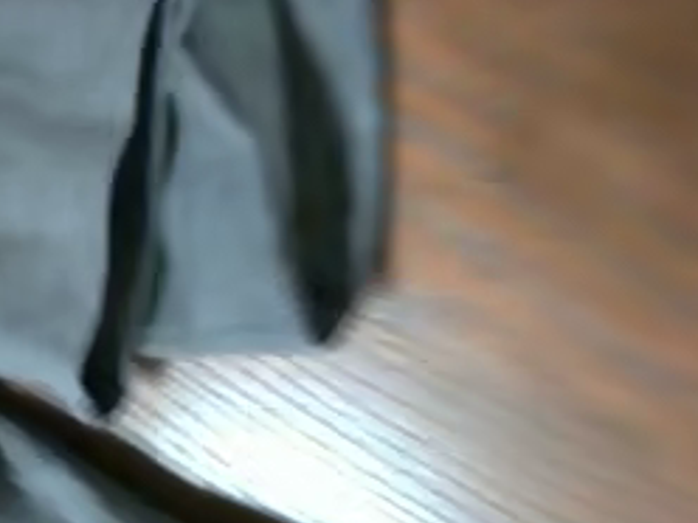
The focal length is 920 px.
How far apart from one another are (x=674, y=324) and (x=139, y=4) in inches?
4.78

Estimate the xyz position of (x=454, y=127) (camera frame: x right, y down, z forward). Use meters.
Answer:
(0.020, -0.027, 0.197)

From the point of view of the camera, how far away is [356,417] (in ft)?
0.672

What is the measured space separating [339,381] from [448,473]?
1.19 inches

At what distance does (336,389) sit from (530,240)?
0.168 ft

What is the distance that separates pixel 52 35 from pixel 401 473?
0.120 m

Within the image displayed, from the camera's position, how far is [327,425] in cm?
20.6

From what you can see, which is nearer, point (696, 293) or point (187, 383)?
point (696, 293)

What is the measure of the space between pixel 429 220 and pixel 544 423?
48mm

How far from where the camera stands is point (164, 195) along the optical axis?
0.608 ft

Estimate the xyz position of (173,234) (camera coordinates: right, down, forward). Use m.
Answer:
(-0.036, -0.006, 0.187)

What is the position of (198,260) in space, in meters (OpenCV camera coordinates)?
(-0.031, 0.000, 0.187)

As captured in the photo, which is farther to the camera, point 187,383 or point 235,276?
point 187,383

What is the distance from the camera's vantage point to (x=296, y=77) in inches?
7.67

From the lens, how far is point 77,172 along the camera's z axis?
184 millimetres

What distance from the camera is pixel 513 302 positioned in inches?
7.75

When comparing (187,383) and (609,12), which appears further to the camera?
(187,383)

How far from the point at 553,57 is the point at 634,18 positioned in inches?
0.60

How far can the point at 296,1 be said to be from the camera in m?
0.196

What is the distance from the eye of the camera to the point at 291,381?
20.8 cm

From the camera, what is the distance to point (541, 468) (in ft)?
0.647
